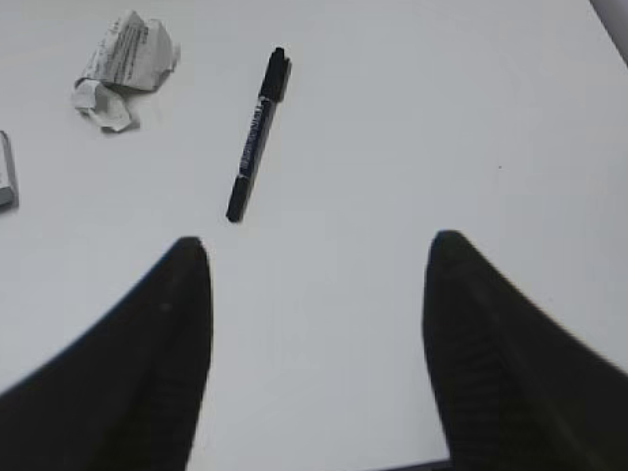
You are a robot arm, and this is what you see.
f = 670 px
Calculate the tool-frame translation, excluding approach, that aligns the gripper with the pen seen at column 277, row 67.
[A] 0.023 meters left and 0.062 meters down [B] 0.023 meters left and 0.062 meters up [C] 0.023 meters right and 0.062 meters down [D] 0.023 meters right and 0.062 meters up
A
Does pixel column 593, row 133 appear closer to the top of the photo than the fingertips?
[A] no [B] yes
B
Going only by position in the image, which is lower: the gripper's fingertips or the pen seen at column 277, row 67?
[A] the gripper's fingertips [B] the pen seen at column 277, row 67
A
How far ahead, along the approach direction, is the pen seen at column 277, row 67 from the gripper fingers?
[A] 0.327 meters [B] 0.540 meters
A
